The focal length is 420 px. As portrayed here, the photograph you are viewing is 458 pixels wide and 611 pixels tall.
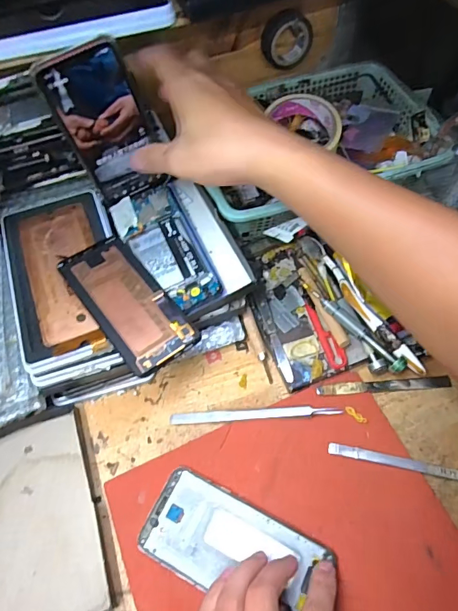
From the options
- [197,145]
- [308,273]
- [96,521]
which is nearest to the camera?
[197,145]

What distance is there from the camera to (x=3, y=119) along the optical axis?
0.393 metres

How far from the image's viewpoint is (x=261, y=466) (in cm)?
36.5

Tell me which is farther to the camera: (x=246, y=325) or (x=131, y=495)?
(x=246, y=325)

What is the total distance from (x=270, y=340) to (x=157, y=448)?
0.150 m

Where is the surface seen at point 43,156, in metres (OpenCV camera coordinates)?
(-0.183, -0.146, 0.409)

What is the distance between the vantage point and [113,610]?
32.4 cm

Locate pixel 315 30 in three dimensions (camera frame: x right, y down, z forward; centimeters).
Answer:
(9.8, -31.2, 47.2)

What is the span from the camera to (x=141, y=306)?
37.1 centimetres

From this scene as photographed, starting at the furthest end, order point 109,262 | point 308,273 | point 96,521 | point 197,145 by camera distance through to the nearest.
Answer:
point 308,273, point 109,262, point 96,521, point 197,145

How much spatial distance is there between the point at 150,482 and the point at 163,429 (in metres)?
0.047

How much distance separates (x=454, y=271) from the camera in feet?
0.772

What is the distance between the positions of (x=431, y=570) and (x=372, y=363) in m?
0.167

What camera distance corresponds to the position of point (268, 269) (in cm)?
46.6

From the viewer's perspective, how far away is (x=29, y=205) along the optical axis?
0.434 metres

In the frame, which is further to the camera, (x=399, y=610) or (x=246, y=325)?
(x=246, y=325)

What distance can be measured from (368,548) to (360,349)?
0.171 metres

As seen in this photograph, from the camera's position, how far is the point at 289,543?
330mm

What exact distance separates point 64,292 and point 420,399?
34.9cm

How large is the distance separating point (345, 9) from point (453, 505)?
517mm

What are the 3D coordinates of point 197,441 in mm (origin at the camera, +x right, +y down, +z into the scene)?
(-29, 126, 385)

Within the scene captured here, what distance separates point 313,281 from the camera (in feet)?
1.447

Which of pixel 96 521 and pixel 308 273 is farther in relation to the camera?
pixel 308 273
